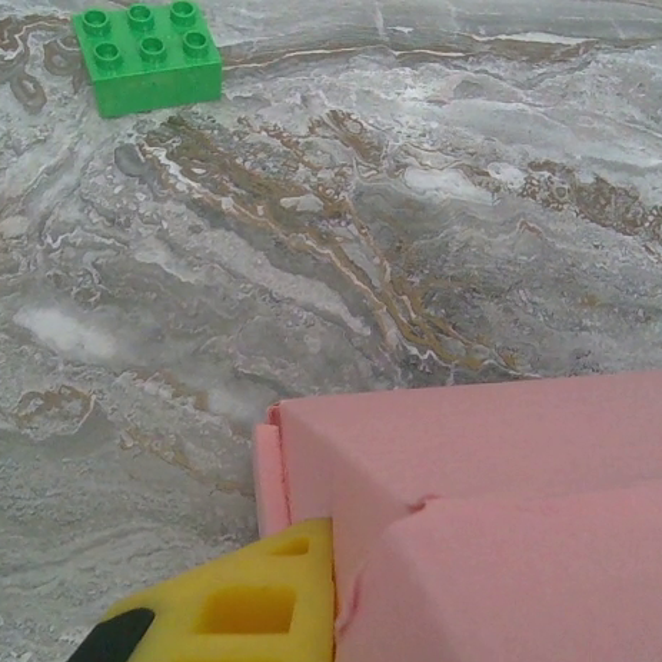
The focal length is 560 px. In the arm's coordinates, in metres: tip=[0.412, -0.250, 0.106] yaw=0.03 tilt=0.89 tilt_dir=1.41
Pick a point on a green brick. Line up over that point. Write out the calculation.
Green brick: at (150, 56)
Where the gripper would land: (274, 571)
Gap right in the picture ≈ -0.057 m
Gap up in the picture ≈ 0.171 m
Picture right, in the arm's axes = (cos(yaw), sin(yaw)) = (cos(0.03), sin(0.03)) = (1.000, 0.030)
Picture up, in the arm's axes = (-sin(yaw), cos(yaw)) = (-0.030, 1.000)
Move = gap right × picture right + gap up × picture up = -0.057 × (1.000, 0.030) + 0.171 × (-0.030, 1.000) = (-0.062, 0.169) m
Goal = tip + move = (0.412, -0.250) + (-0.062, 0.169) = (0.350, -0.081) m
Length of the move = √((-0.062)² + 0.169²) = 0.180 m
Lined up before moving (within 0.02 m)? 0.180 ≥ 0.02, so no
